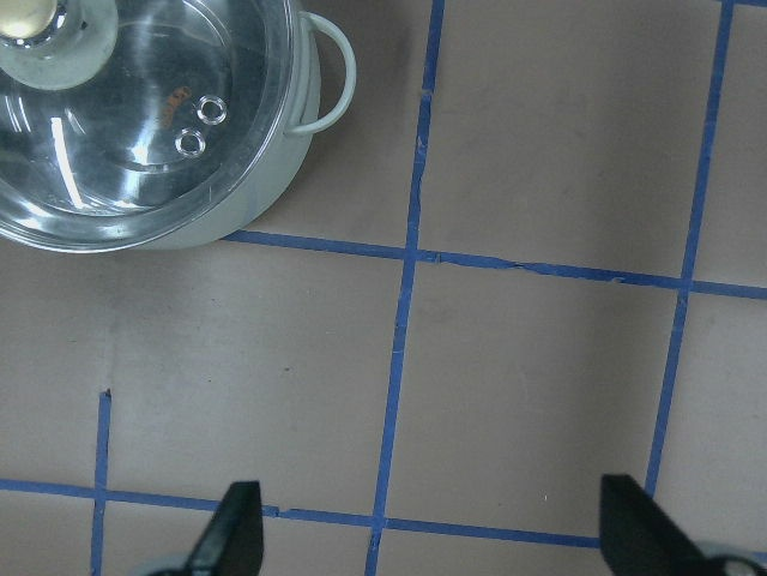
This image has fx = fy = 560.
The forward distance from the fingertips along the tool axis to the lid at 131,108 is 0.205 m.
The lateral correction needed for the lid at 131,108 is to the left.
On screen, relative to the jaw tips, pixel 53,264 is higher.
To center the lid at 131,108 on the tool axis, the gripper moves 0.172 m left and 0.148 m up.
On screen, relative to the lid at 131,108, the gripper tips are lower.
